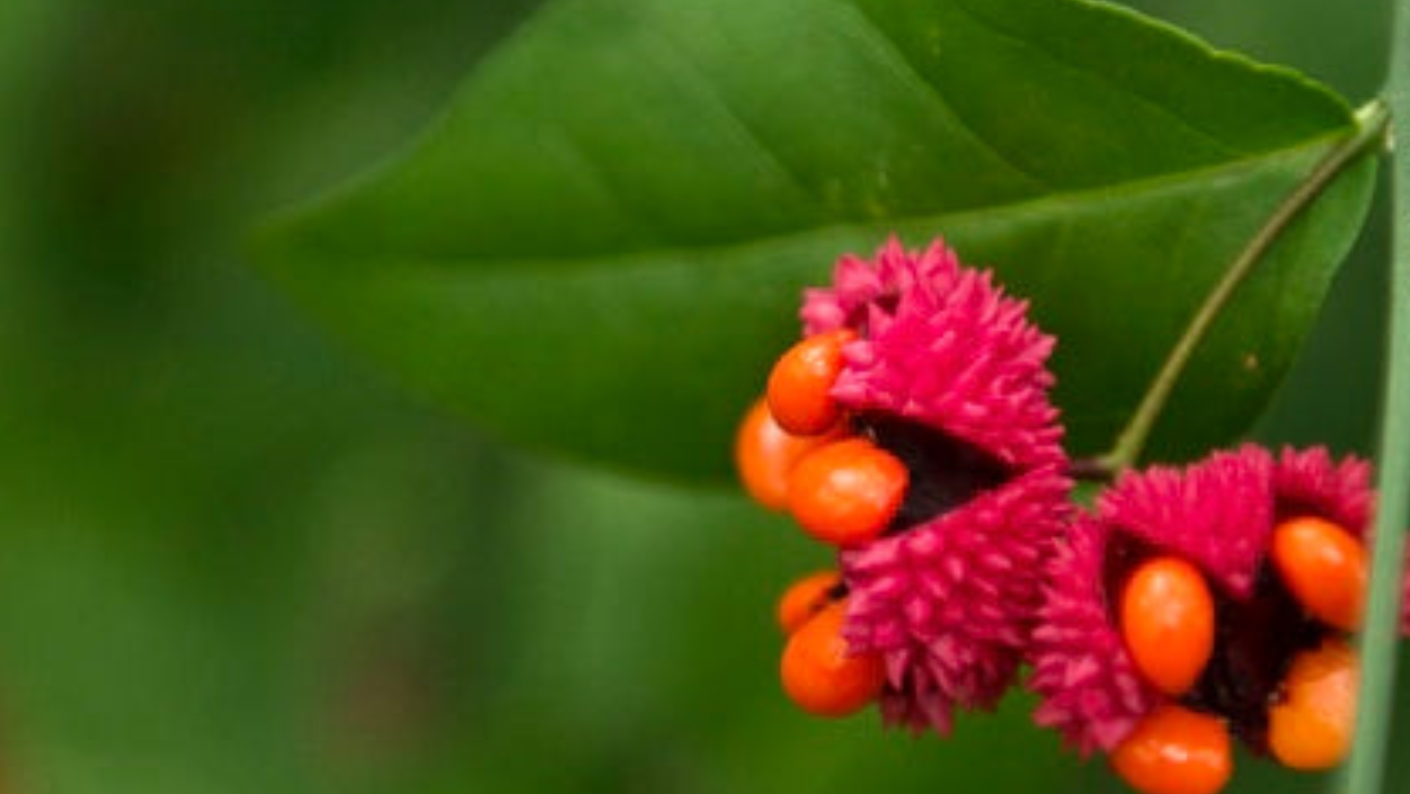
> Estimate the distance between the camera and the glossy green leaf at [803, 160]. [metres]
0.201 meters
